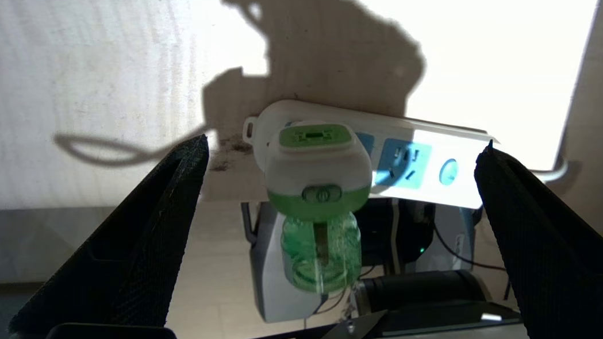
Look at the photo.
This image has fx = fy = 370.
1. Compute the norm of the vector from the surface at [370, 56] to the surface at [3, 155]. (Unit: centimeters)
26.8 centimeters
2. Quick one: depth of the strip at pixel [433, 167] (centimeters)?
25.1 centimeters
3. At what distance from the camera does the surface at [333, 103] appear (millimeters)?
261 millimeters
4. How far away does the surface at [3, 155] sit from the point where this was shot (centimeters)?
27.0 centimeters
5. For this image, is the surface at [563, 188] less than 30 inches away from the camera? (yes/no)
No
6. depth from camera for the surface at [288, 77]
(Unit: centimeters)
25.4 centimeters
